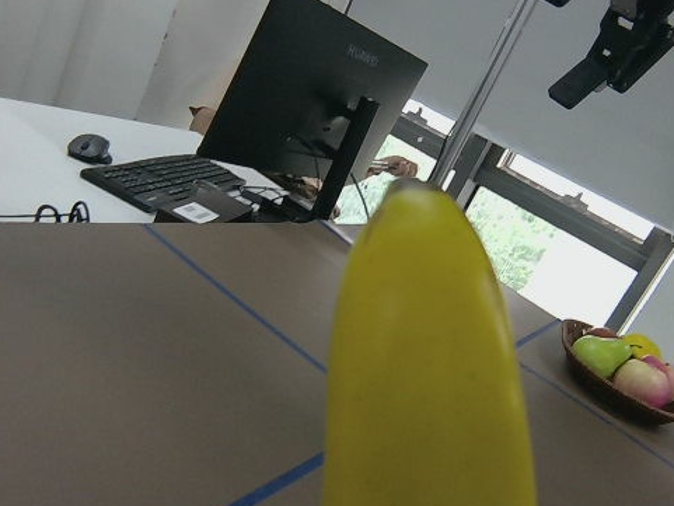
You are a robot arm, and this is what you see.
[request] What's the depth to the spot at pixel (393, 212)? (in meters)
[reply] 0.149 m
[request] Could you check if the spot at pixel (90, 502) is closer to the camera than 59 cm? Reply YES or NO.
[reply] YES
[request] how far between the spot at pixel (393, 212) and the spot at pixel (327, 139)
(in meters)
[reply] 1.159 m
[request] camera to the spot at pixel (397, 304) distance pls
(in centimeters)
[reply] 12.8 cm
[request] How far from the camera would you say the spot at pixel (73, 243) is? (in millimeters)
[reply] 676 mm
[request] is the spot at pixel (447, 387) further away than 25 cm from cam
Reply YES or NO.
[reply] NO
